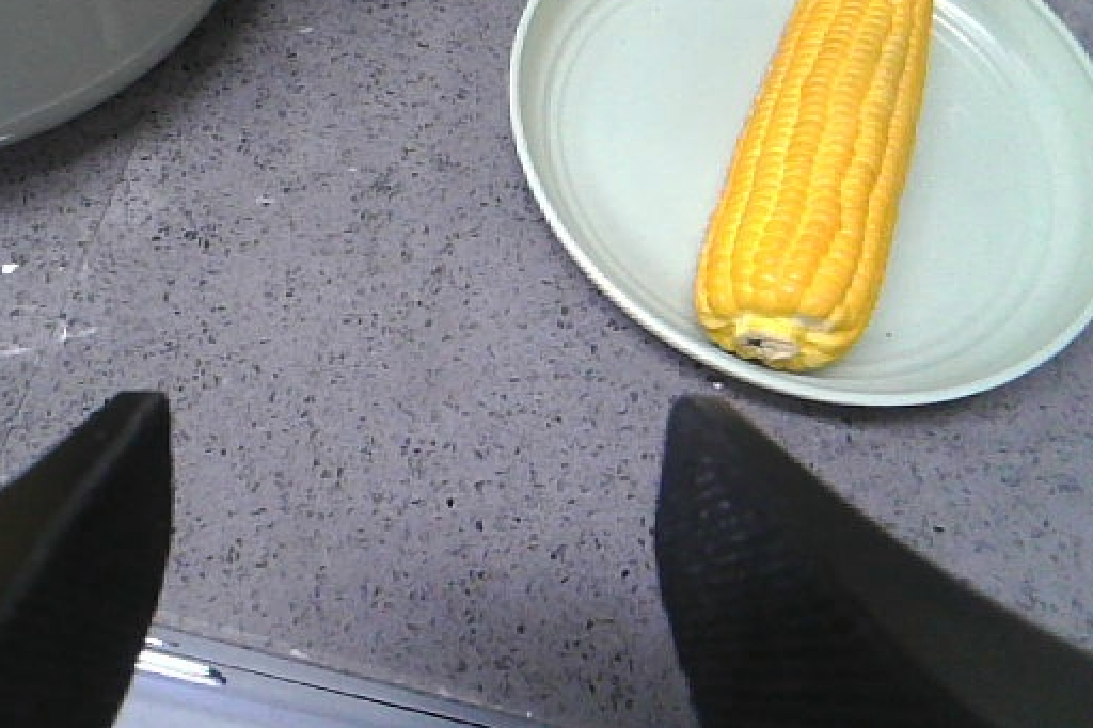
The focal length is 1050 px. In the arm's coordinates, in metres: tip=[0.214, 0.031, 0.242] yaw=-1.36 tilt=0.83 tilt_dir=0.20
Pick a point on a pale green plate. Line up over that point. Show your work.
Pale green plate: pixel (596, 156)
Going straight down, the gripper lands at: (398, 620)
Error right in the image ~ 0.063 m
Error up in the image ~ 0.144 m
Image right, in the arm's axes = (cos(yaw), sin(yaw)) = (cos(-1.36), sin(-1.36)) = (0.209, -0.978)
Image up, in the arm's axes = (-sin(yaw), cos(yaw)) = (0.978, 0.209)
Move = error right * image right + error up * image up = 0.063 * (0.209, -0.978) + 0.144 * (0.978, 0.209) = (0.154, -0.032) m
Target = tip + move = (0.214, 0.031) + (0.154, -0.032) = (0.368, -0.001) m
Length of the move = sqrt(0.154**2 + (-0.032)**2) = 0.157 m
Lined up before the move (within 0.02 m)? 0.157 >= 0.02, so no
